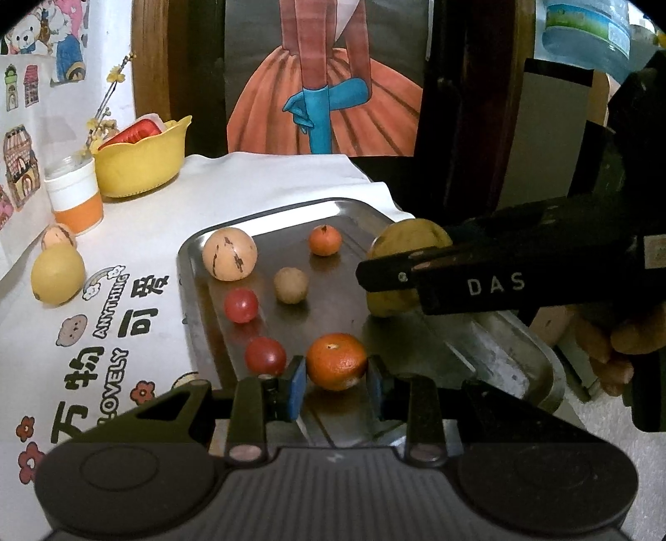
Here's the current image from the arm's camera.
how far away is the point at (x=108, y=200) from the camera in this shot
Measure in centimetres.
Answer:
The point at (x=108, y=200) sits 40.4 centimeters from the camera.
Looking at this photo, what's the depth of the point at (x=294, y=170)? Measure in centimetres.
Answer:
The point at (x=294, y=170) is at a depth of 49.0 centimeters.
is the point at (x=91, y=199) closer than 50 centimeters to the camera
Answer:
yes
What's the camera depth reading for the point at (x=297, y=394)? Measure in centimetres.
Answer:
The camera is separated from the point at (x=297, y=394) by 11.6 centimeters.
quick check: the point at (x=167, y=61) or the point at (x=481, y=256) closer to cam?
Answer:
In the depth comparison of the point at (x=167, y=61) and the point at (x=481, y=256), the closer one is the point at (x=481, y=256).
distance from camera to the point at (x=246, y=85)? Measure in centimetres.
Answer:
Looking through the camera, the point at (x=246, y=85) is about 66.2 centimeters away.
